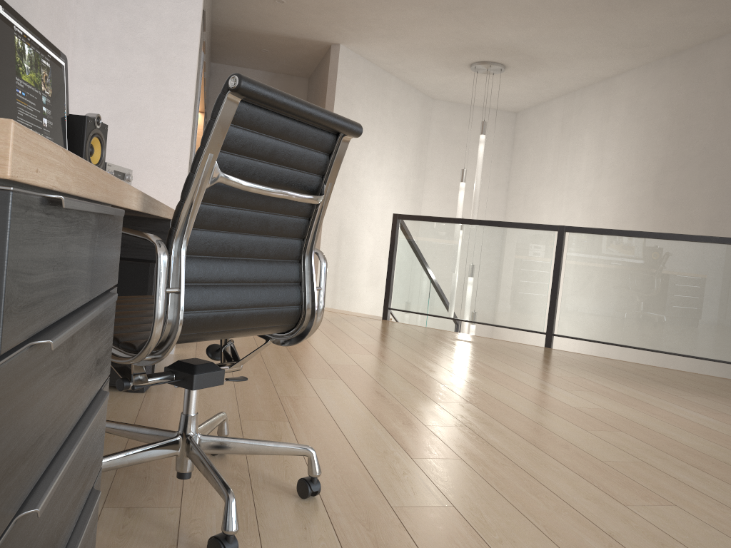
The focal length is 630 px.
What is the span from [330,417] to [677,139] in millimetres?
4645

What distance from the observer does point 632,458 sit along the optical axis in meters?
2.34

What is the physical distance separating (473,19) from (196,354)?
378 cm

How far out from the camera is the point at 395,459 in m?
2.07

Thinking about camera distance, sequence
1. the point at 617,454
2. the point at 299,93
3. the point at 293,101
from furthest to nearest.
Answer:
the point at 299,93, the point at 617,454, the point at 293,101

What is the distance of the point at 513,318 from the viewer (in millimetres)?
5331

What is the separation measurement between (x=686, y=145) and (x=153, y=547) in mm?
5551

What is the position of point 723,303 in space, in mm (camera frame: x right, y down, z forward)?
(2571, 213, 4546)

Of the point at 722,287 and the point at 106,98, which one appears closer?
the point at 106,98

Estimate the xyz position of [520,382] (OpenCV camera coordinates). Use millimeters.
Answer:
(882, 614, 3595)

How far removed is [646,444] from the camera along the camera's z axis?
255 centimetres

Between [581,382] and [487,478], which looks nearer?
[487,478]

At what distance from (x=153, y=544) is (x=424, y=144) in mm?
7444

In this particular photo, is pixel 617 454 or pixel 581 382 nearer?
pixel 617 454

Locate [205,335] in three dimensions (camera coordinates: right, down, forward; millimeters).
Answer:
(-357, 136, 1411)

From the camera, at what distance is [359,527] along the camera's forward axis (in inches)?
60.7

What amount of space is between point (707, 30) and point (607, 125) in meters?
1.60

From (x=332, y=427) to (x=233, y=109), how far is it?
142 cm

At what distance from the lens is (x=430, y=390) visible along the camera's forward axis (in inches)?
123

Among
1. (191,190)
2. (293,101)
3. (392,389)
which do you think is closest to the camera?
(191,190)

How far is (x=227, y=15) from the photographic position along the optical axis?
5.96 m

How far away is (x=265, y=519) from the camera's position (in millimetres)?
1536

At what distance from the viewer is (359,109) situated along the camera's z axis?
6911mm
